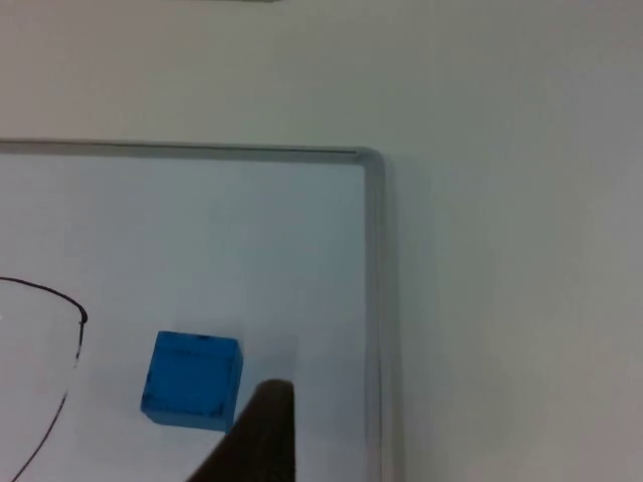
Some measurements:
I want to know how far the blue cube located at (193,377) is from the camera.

37.1cm.

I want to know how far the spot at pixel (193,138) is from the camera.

52.3cm.

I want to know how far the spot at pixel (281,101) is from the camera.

54.4cm.

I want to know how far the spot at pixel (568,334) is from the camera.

44.3cm.

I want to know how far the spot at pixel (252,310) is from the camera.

44.6cm.

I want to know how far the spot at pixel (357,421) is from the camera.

41.0cm.

